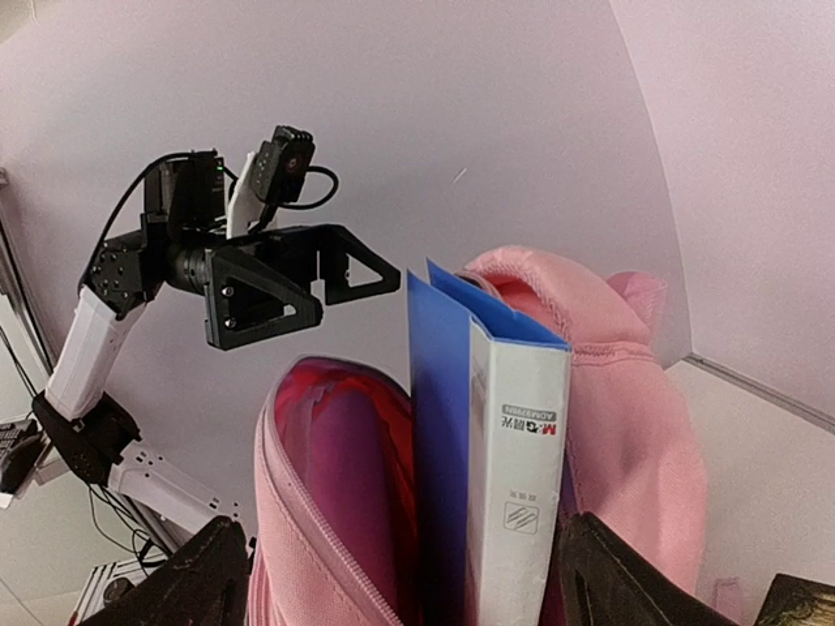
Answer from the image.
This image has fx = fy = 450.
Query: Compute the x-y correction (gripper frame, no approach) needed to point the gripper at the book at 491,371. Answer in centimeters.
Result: right: 1.8 and up: 2.7
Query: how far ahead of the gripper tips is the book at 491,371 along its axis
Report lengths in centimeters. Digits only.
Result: 3.0
